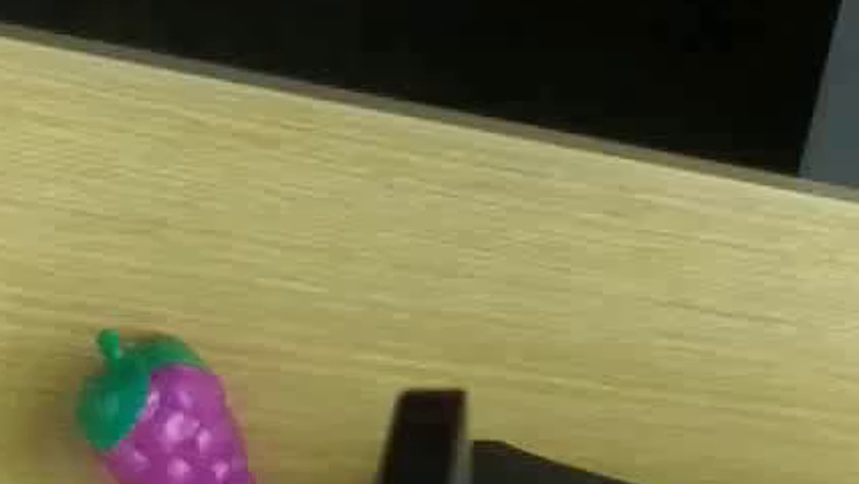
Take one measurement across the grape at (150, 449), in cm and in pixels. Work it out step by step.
Physical span ≈ 4.0 cm
Edges: (104, 468), (235, 417)
Span in pixels = sqrt((235 - 104)^2 + (468 - 417)^2) = 141 px
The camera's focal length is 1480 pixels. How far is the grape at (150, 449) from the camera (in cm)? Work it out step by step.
Distance from the camera = focal length * physical span / span in pixels = 1480 * 4.0 / 141 = 42.0 cm
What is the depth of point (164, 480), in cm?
43.8
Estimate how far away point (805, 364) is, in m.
0.474
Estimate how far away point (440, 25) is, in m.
1.252
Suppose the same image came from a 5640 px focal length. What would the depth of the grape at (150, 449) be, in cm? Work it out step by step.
Distance from the camera = focal length * physical span / span in pixels = 5640 * 4.0 / 141 = 160.0 cm
